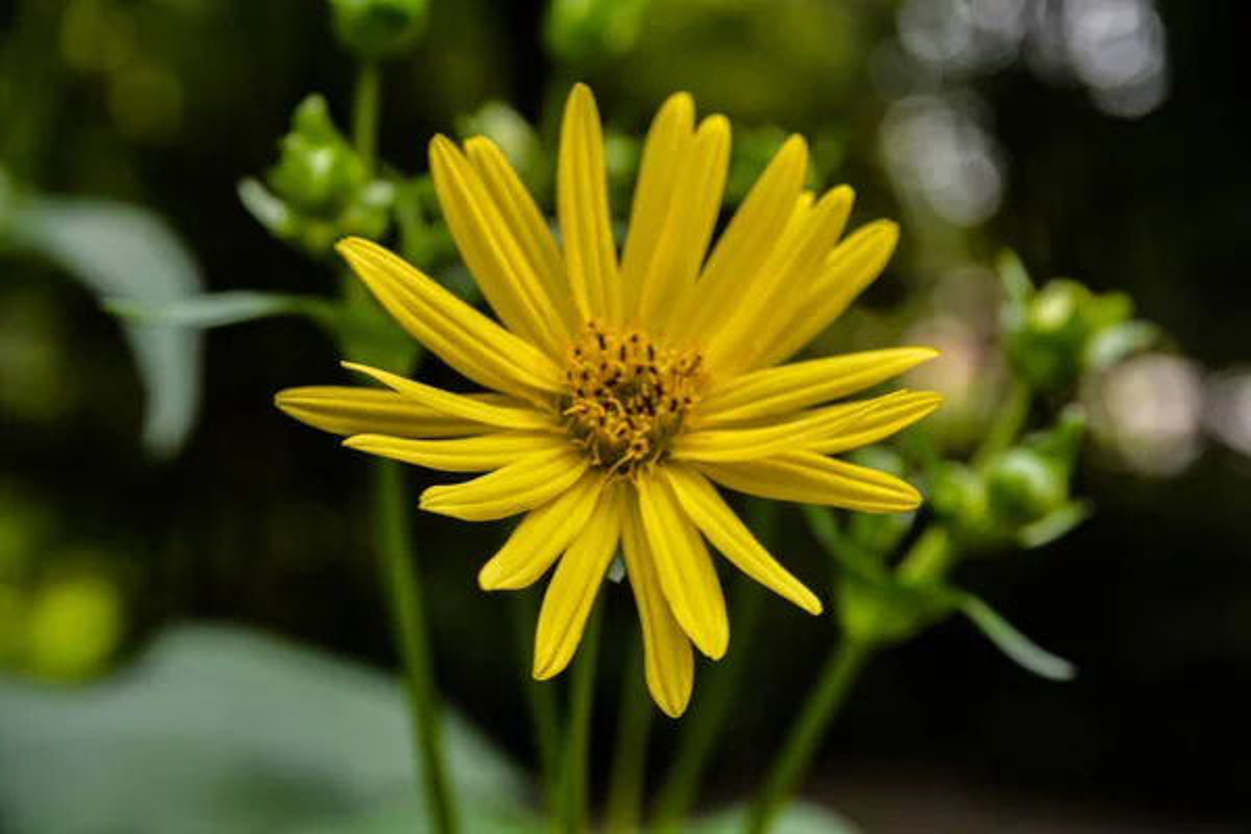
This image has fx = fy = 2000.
| lens-to-green leaf at (224, 309) distance | 9.4 inches |
| the yellow petal at (803, 384) depth | 9.2 inches |
| camera-to-cluster of buds at (317, 186) distance | 9.5 inches |
| the flower disc florets distance from viewpoint | 9.8 inches |
| depth at the point at (589, 538) | 8.9 inches |
| the yellow daisy-like bloom depth value | 9.8 inches |
| estimated depth of the point at (807, 307) | 9.3 inches |
